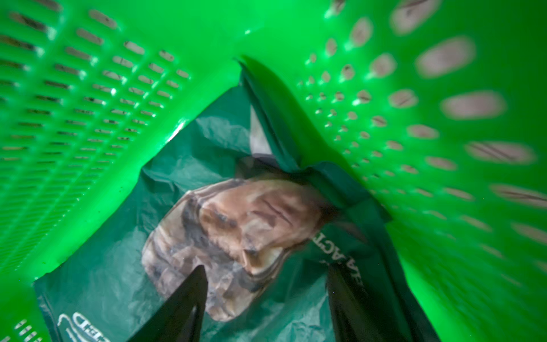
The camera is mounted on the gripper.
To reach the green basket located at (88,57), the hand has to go left.
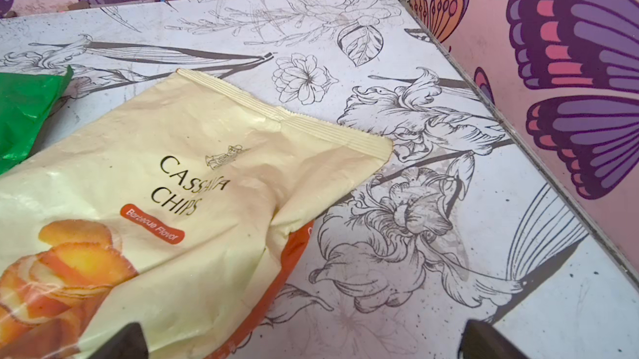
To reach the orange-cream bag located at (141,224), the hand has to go left.
